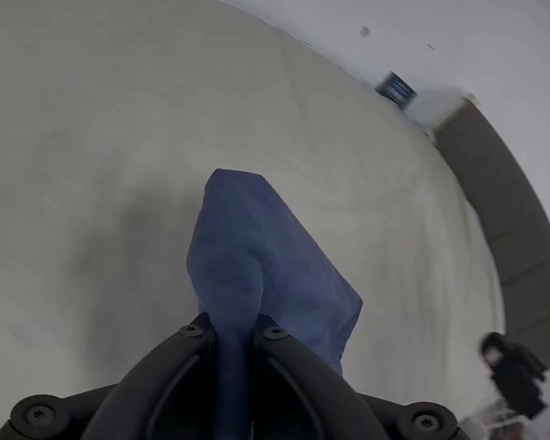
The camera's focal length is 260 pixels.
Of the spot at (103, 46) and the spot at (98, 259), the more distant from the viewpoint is the spot at (103, 46).
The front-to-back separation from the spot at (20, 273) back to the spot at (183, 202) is 0.113 m.
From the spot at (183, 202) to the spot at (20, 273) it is 0.169 m.
